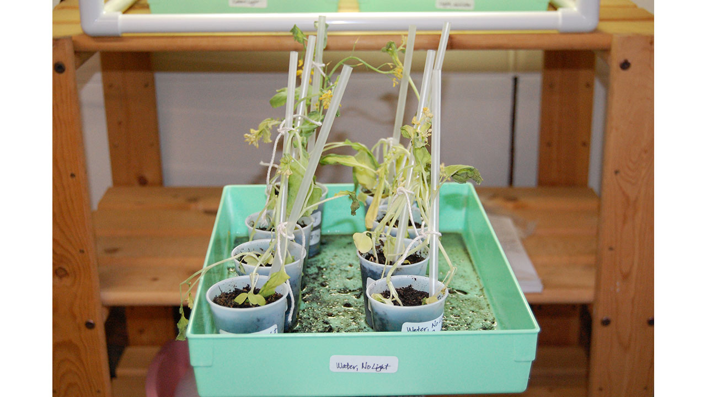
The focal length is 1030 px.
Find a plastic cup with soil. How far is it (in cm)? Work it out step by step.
Position in the image: (265, 269)
Opposite edges: (251, 241), (299, 311)
Size in the image = √((299 − 251)² + (311 − 241)²) = 85 px
Real size ≈ 8.3 cm
Depth = focal length × real size ÷ size in the image = 1030 × 8.3 ÷ 85 = 100.6 cm
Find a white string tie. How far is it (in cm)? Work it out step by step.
Position in the image: (274, 153)
Opposite edges: (265, 192), (284, 120)
Size in the image = √((284 − 265)² + (192 − 120)²) = 74 px
Real size ≈ 7.0 cm
Depth = focal length × real size ÷ size in the image = 1030 × 7.0 ÷ 74 = 97.4 cm
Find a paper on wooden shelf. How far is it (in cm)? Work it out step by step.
Position in the image: (516, 253)
Opposite edges: (496, 215), (537, 293)
Size in the image = √((537 − 496)² + (293 − 215)²) = 88 px
Real size ≈ 11.3 cm
Depth = focal length × real size ÷ size in the image = 1030 × 11.3 ÷ 88 = 132.3 cm
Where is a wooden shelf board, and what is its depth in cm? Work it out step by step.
Position in the image: (188, 215)
Opposite edges: (97, 243), (594, 236)
Size in the image = √((594 − 97)² + (243 − 236)²) = 497 px
Real size ≈ 67.3 cm
Depth = focal length × real size ÷ size in the image = 1030 × 67.3 ÷ 497 = 139.5 cm
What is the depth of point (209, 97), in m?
1.58
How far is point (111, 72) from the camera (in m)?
1.54
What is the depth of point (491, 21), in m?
1.05
